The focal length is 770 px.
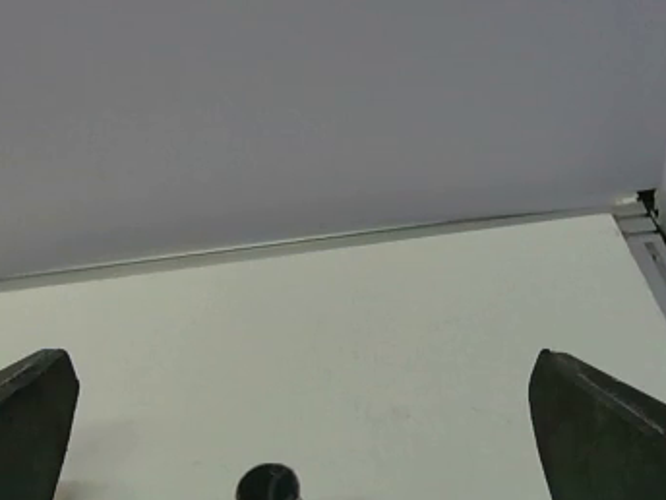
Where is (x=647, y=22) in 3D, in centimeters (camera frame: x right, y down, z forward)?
(29.2, -21.2, 72.2)

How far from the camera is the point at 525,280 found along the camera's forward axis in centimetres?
73.9

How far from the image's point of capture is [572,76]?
2.479ft

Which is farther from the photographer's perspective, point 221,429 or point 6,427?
point 221,429

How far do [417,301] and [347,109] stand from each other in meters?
0.205

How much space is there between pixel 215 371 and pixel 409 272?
8.59 inches

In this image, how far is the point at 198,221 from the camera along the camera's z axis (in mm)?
855

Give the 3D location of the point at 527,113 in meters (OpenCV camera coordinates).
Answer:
(0.195, -0.137, 0.779)

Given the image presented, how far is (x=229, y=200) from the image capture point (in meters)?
0.838

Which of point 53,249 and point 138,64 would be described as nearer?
point 138,64

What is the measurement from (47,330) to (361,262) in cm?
33.7

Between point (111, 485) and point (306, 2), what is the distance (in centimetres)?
45.7

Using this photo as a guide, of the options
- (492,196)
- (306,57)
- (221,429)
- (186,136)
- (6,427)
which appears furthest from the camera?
(492,196)

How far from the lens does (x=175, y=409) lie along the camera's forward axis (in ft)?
2.209

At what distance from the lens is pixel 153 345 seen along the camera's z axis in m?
0.744

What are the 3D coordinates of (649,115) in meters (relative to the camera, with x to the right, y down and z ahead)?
(0.319, -0.136, 0.784)

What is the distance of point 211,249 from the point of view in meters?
0.877

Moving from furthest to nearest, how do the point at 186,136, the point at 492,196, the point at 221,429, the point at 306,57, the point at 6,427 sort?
1. the point at 492,196
2. the point at 186,136
3. the point at 306,57
4. the point at 221,429
5. the point at 6,427

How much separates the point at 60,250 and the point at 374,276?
1.227 feet

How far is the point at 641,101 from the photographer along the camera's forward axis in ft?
2.540

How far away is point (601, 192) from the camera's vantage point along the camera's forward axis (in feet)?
2.762

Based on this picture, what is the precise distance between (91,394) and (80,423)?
0.033 m
